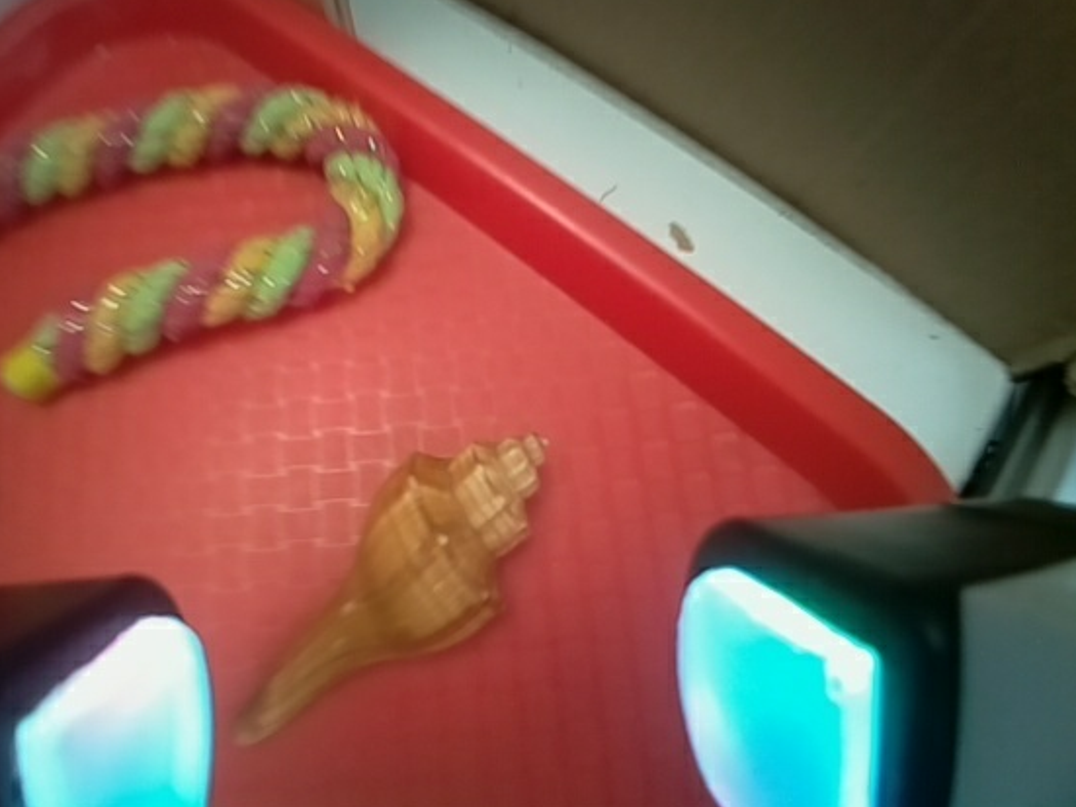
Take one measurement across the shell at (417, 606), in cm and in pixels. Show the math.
Actual span ≈ 2.5 cm
Endpoints: (354, 568), (466, 636)
Apparent span = √((466 - 354)² + (636 - 568)²) = 131 px
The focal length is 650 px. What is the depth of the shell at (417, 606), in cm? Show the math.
Distance = focal length × actual span / apparent span = 650 × 2.5 / 131 = 12.4 cm
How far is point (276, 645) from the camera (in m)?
0.14
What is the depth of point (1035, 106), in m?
0.11
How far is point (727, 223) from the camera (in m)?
0.17
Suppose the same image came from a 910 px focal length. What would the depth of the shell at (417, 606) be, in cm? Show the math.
Distance = focal length × actual span / apparent span = 910 × 2.5 / 131 = 17.4 cm
